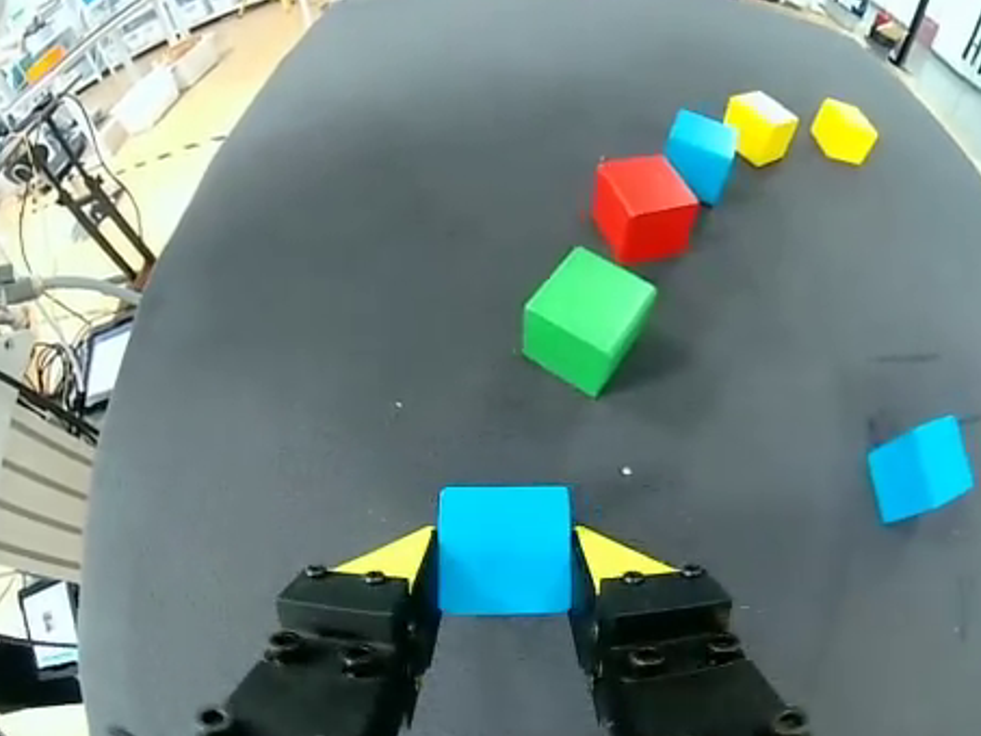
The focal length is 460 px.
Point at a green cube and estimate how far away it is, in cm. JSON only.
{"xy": [585, 317], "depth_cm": 12.9}
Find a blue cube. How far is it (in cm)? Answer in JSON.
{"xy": [503, 535], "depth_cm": 9.6}
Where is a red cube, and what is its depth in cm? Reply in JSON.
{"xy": [644, 204], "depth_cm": 15.1}
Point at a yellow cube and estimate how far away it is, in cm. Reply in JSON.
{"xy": [841, 128], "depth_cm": 20.3}
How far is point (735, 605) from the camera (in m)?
0.117
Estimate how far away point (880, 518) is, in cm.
12.5
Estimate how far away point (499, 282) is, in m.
0.169
